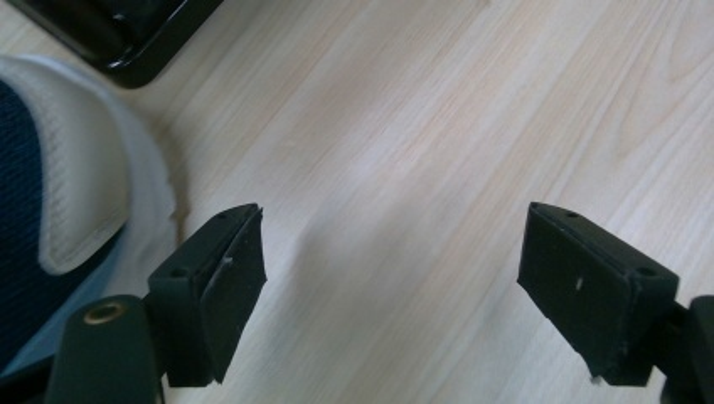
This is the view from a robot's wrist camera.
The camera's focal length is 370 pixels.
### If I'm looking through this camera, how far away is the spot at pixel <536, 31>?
About 15.0 cm

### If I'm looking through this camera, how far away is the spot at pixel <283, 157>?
About 14.1 cm

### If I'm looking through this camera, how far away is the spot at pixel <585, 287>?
About 7.5 cm

